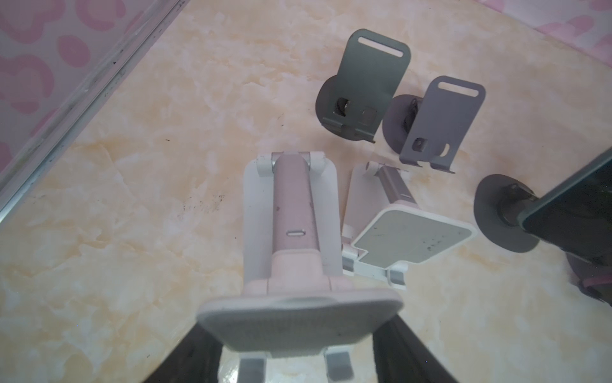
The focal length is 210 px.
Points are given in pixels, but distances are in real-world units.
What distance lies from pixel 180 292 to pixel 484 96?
0.34m

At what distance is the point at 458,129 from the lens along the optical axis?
22.1cm

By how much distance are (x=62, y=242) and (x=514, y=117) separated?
53.6 centimetres

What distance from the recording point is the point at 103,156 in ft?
0.75

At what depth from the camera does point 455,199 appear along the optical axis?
24.8 centimetres

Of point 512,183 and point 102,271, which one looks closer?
point 102,271

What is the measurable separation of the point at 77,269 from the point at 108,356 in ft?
0.26

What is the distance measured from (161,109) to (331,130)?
0.639 ft

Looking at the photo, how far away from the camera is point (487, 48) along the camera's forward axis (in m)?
0.31

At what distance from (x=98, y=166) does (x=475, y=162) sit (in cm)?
43.0

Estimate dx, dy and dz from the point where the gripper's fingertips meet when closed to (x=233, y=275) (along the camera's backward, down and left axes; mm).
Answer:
(-117, 26, 63)

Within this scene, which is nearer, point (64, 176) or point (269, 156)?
point (269, 156)

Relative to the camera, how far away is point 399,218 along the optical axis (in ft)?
0.49

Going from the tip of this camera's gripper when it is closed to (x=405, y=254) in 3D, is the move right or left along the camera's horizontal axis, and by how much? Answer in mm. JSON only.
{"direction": "right", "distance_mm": 94}

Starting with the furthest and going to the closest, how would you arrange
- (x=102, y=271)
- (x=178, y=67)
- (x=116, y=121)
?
(x=178, y=67) > (x=116, y=121) > (x=102, y=271)

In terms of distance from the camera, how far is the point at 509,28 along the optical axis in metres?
0.32

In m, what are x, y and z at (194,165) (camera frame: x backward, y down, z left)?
(-0.233, -0.027, 0.113)

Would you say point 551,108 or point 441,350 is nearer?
point 441,350

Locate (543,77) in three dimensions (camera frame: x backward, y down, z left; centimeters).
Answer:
(-30.1, -15.1, -34.7)

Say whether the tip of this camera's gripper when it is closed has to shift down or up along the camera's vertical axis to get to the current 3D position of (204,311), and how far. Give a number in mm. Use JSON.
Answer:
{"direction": "up", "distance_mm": 20}

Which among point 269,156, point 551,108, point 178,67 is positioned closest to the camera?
point 269,156

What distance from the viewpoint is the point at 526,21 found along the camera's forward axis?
1.124 feet

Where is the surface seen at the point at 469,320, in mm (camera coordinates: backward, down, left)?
(-219, 124, -177)

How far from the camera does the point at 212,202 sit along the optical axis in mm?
226

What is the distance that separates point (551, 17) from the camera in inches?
12.98

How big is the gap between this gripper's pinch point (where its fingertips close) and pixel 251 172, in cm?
9.5

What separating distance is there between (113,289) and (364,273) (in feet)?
0.80
